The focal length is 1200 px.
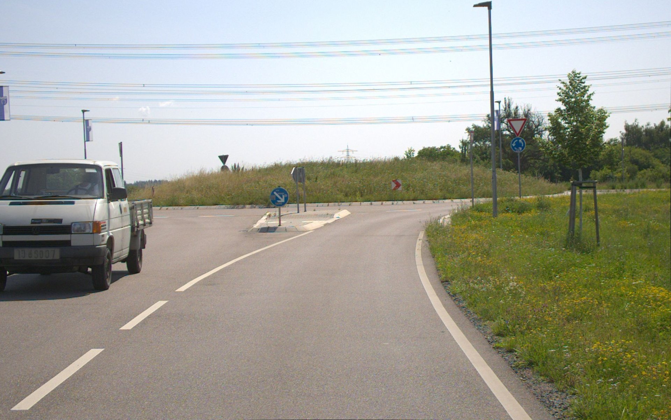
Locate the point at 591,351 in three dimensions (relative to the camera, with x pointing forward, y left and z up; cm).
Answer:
(952, -205, -115)

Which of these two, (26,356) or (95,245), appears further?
(95,245)

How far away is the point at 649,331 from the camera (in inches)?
452

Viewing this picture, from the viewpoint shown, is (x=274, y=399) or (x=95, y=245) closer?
(x=274, y=399)

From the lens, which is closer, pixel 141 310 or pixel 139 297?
pixel 141 310

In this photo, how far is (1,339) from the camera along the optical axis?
12.0 m

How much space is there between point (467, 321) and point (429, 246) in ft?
48.4

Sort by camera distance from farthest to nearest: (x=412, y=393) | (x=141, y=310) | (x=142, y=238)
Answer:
1. (x=142, y=238)
2. (x=141, y=310)
3. (x=412, y=393)

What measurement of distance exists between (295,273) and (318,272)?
414mm

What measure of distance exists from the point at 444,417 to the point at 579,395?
132 centimetres

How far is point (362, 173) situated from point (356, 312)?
158 ft

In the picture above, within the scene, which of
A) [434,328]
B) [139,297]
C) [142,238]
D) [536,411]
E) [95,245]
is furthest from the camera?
[142,238]

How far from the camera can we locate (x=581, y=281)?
642 inches

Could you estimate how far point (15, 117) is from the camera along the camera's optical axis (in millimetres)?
51455

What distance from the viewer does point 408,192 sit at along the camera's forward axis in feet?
190

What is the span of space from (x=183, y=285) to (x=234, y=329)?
17.7 feet

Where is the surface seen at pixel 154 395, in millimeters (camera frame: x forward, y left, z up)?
(8652, 1289, -1362)

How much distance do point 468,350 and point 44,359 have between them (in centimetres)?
376

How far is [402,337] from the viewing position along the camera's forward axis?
38.7ft

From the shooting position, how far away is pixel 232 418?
25.9 feet

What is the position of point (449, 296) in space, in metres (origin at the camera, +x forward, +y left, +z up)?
(15.92, -1.54, -1.19)

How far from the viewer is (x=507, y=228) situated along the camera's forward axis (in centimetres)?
3246

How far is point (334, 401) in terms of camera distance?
8.48 meters
